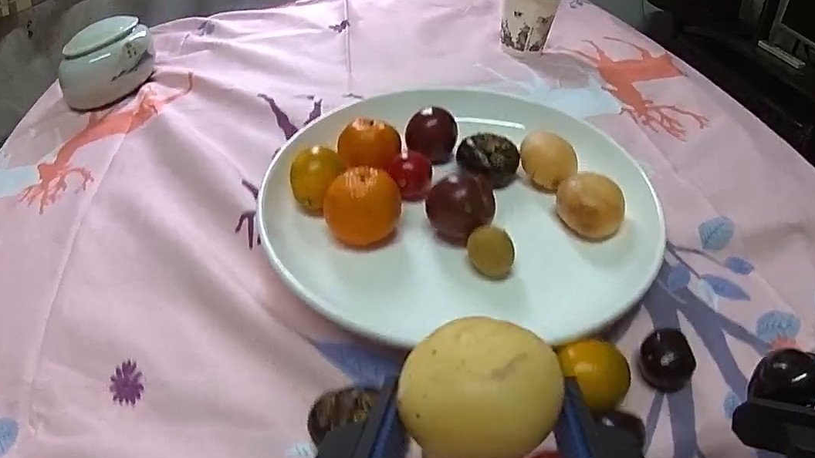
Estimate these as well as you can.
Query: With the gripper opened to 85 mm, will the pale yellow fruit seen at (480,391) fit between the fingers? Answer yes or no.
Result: yes
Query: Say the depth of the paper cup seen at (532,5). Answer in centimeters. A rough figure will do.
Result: 47 cm
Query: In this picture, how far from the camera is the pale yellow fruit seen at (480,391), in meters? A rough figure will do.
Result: 0.10 m
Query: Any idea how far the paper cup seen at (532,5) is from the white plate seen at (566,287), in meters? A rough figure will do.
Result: 0.36 m
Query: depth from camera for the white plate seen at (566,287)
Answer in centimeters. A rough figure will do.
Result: 27 cm
